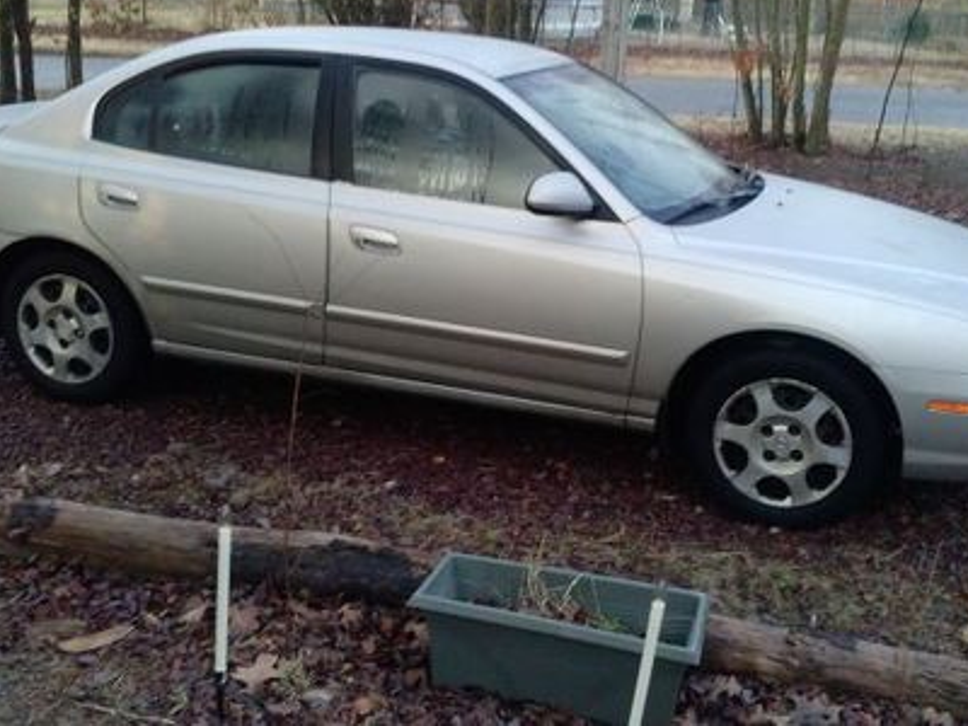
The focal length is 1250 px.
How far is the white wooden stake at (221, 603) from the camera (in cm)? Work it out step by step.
Edge pixels: (225, 523), (220, 682)
Real size ≈ 37.6 cm
Size in the image = √((225 - 220)² + (682 - 523)²) = 159 px
Distance = focal length · real size / size in the image = 1250 · 37.6 / 159 = 295.6 cm
